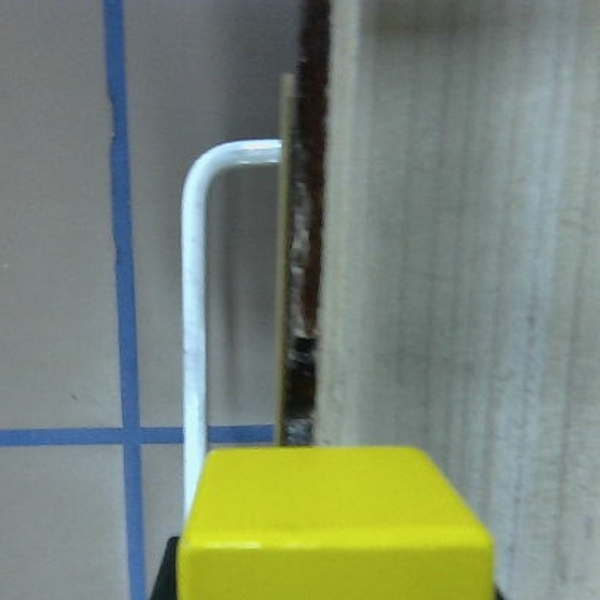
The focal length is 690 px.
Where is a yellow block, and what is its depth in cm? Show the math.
Position in the image: (336, 585)
Endpoints: (179, 577), (491, 577)
Apparent span = 491 - 179 = 312 px
True span ≈ 5.1 cm
Distance from the camera = focal length * true span / apparent span = 690 * 5.1 / 312 = 11.3 cm
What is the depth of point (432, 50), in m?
0.205
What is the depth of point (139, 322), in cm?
38.9
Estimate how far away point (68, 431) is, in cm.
40.3
